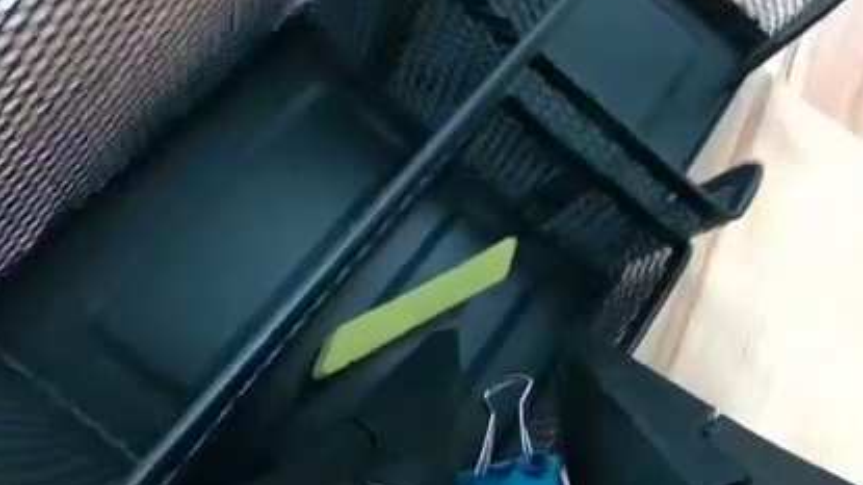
<question>Is the yellow-green strip less than 9 centimeters from the gripper's fingertips? Format: JSON</question>
<answer>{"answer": true}</answer>
